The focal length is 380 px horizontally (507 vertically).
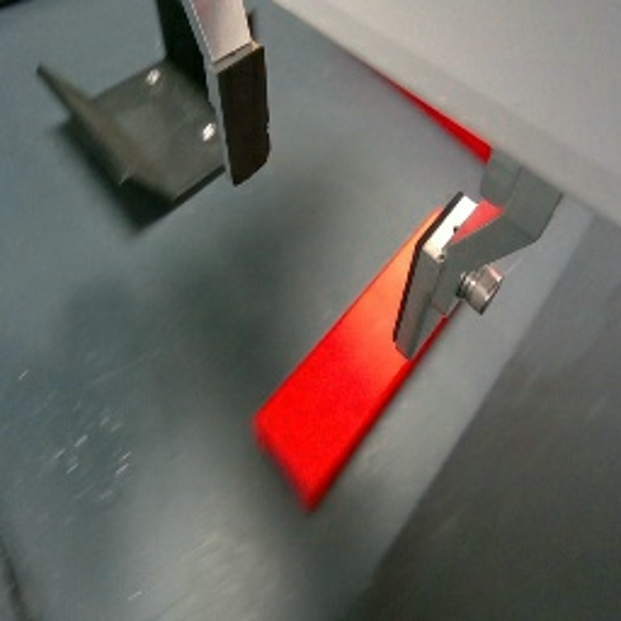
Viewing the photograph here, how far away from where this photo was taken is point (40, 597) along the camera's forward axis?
0.516 feet

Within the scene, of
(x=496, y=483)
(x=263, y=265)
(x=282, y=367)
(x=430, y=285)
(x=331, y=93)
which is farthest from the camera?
(x=331, y=93)

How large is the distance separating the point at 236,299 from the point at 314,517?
10.4cm

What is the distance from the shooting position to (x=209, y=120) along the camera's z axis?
0.293m

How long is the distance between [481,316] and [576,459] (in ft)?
0.309

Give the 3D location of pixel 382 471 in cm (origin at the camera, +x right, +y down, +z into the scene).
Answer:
(3.9, 6.0, 18.6)

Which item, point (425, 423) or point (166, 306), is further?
point (166, 306)

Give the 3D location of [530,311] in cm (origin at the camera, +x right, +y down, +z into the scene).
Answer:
(14.1, 0.1, 23.3)

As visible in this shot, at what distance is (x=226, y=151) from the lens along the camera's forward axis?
6.46 inches

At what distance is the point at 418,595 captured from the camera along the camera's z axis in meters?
0.141

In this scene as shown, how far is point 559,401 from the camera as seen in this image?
0.168 meters

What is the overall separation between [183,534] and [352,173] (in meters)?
0.211

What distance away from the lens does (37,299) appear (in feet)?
0.730

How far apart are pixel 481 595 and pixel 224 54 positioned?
0.571 feet

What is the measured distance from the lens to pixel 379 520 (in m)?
0.176

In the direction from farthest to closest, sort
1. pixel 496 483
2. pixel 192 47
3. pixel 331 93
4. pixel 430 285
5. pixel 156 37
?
pixel 156 37 → pixel 331 93 → pixel 192 47 → pixel 496 483 → pixel 430 285

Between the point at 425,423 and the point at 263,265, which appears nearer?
the point at 425,423

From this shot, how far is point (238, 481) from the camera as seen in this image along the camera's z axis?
18.1 centimetres

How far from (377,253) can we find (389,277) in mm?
40

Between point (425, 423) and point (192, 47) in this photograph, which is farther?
point (192, 47)

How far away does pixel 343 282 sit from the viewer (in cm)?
23.7

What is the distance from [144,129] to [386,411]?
23.4 cm

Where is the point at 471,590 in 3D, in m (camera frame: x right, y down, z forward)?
(0.059, 0.074, 0.131)
